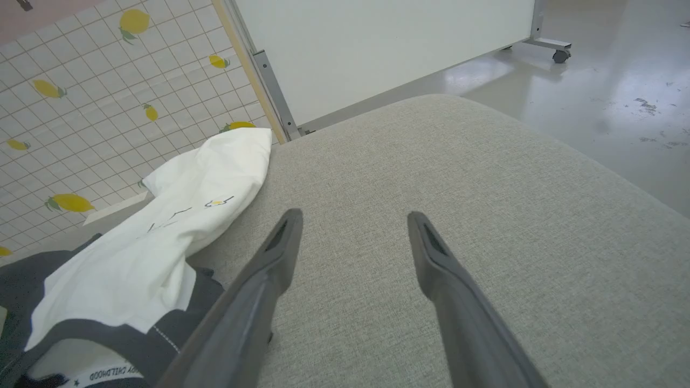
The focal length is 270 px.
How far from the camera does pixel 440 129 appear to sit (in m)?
0.333

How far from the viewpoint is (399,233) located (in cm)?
22.2

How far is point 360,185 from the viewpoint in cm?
27.8

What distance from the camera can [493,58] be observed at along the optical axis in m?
1.270

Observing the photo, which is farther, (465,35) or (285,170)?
(465,35)

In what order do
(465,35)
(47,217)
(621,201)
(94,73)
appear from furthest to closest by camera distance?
(465,35) > (47,217) > (94,73) > (621,201)

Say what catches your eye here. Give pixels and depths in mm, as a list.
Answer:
- floor [620,81]: 891 mm

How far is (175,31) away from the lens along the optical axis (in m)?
0.648

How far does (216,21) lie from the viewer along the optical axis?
66.2 cm

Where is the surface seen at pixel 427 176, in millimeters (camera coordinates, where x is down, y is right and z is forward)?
(-17, 83, 268)

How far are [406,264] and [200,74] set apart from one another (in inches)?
30.81

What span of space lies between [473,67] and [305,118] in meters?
0.836

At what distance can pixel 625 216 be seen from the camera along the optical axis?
19.5cm

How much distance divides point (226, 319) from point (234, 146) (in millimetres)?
325

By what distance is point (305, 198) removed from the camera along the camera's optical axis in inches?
11.02

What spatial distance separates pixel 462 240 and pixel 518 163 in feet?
0.389

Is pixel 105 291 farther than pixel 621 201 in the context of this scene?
No

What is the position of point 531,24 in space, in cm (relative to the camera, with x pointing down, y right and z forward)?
(-73.7, 81.3, 112.3)
